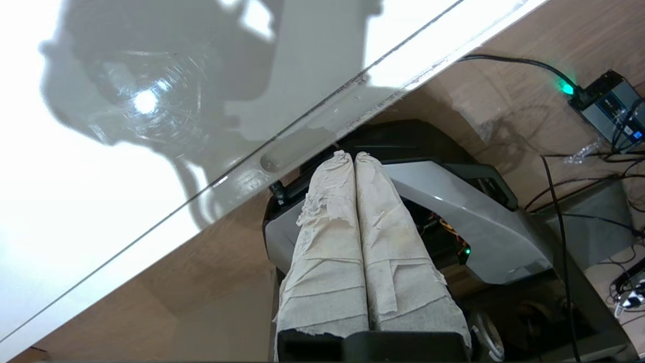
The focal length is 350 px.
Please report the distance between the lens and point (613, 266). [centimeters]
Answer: approximately 120.0 cm
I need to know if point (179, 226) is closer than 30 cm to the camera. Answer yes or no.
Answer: no
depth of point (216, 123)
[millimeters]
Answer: approximately 370 mm
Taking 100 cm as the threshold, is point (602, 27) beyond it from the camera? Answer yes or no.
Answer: no
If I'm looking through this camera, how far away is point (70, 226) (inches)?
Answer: approximately 19.1 in
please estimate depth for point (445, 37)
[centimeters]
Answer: approximately 30.6 cm
